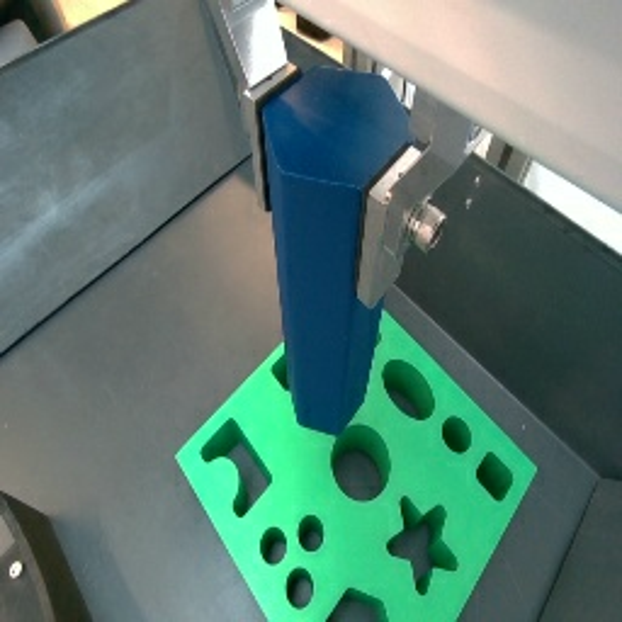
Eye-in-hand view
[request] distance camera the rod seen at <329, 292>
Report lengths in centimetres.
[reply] 14.2
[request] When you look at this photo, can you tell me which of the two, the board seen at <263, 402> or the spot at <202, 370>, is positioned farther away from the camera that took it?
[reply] spot at <202, 370>
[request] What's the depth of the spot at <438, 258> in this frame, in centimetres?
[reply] 41.3
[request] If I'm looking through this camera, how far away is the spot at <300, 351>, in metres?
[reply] 0.172
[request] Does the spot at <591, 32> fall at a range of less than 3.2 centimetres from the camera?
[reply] no
